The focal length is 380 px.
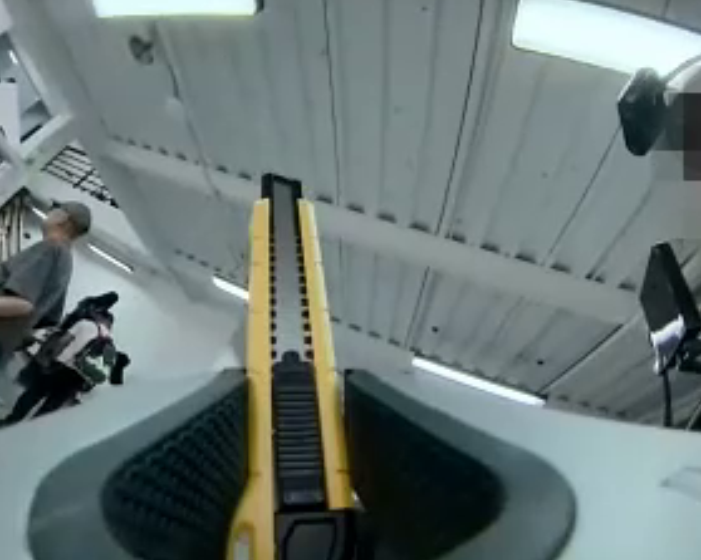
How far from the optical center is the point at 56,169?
583.6 centimetres

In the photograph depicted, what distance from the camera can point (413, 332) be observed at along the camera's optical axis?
3.93m

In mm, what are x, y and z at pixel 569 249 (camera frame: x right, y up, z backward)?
(1335, 135, -2226)

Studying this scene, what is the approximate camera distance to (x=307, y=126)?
7.218 ft

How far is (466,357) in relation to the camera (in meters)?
3.93

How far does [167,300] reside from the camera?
19.099 ft

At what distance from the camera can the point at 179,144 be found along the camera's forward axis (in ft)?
9.44

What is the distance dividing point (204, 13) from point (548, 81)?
157.2 cm

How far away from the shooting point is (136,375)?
5.25m

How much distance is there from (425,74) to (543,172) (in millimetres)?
800

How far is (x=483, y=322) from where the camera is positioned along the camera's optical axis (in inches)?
128.50

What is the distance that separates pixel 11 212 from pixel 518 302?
26.641 ft

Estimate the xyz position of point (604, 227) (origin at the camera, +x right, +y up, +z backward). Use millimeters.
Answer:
(1429, 232, -1979)

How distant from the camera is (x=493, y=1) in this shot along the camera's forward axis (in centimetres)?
122.9

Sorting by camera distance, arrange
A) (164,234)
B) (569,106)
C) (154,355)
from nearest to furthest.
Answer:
(569,106)
(164,234)
(154,355)

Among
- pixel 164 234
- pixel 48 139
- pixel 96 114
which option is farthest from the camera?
pixel 164 234

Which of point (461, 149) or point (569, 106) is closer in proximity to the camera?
point (569, 106)

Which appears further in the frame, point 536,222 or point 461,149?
point 536,222

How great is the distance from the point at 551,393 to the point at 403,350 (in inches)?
64.46

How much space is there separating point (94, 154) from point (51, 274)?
250.1 cm

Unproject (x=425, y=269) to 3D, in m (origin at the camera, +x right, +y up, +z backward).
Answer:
(0.581, 0.068, -2.973)

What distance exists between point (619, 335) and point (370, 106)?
2122mm

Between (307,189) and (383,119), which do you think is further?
(307,189)
